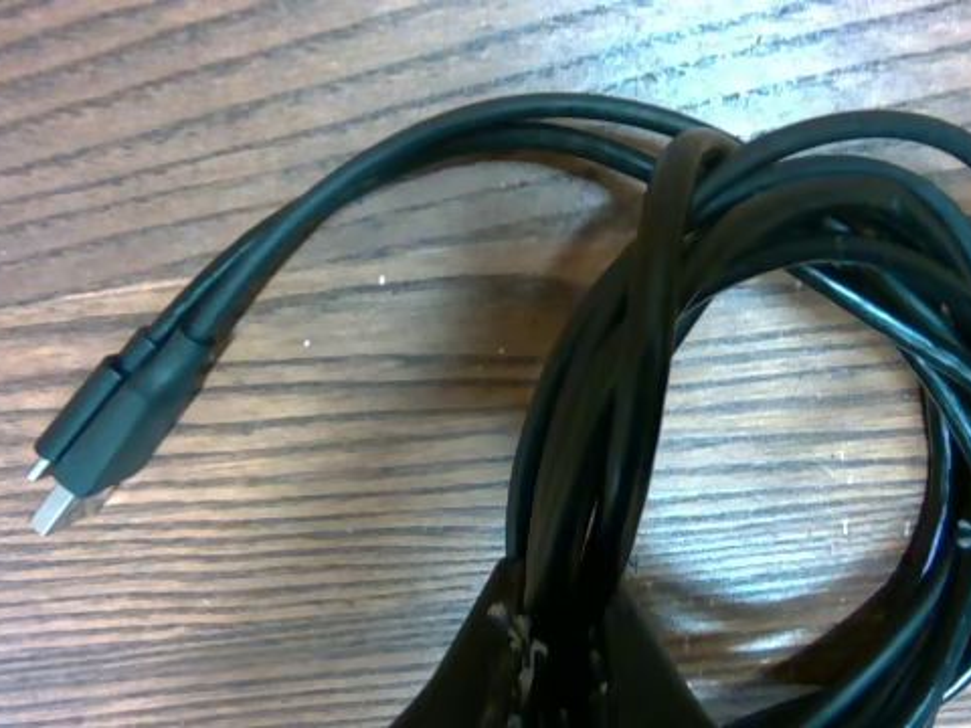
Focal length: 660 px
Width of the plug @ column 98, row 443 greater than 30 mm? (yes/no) No
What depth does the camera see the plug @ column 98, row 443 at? ~12.6 cm
